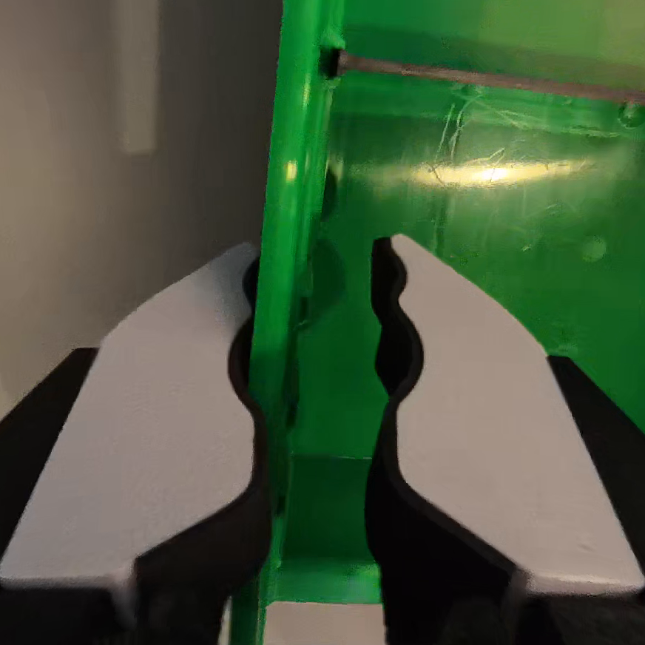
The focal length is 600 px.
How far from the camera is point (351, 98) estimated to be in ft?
0.556

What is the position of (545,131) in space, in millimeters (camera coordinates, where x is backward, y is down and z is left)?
(-176, -59, -68)

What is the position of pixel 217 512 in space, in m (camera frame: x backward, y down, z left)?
(-0.070, 0.021, 0.012)

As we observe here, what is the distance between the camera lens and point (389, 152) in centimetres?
17.7

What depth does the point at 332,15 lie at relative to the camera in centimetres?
12.3

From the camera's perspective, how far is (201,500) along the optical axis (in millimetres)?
72

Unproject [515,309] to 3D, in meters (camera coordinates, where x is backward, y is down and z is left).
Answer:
(-0.197, -0.005, -0.065)

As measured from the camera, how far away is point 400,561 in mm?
75

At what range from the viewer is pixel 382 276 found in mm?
122

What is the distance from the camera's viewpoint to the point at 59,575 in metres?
0.065

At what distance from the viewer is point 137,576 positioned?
0.213 feet

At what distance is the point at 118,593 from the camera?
0.210ft
